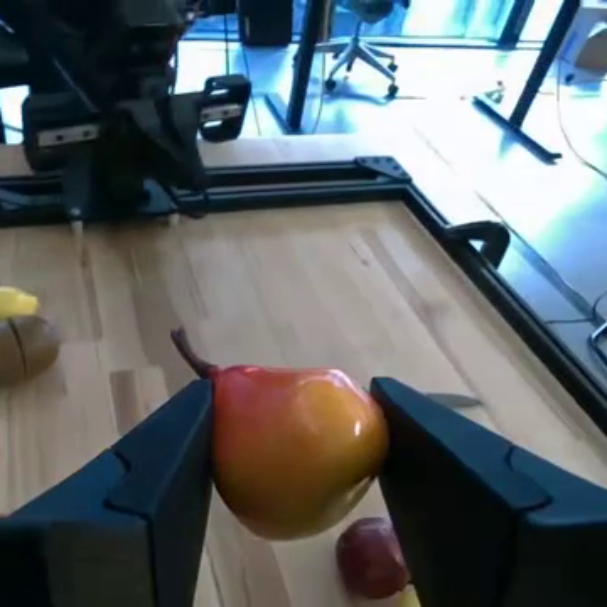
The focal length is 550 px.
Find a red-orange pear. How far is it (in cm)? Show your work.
Location: (299, 429)
Endpoints: (213, 441), (368, 396)
Apparent span = sqrt((368 - 213)^2 + (441 - 396)^2) = 161 px
Physical span ≈ 2.7 cm
Depth = focal length * physical span / apparent span = 550 * 2.7 / 161 = 9.2 cm
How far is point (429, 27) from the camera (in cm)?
407.8
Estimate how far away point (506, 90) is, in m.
3.570
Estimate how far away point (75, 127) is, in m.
0.392
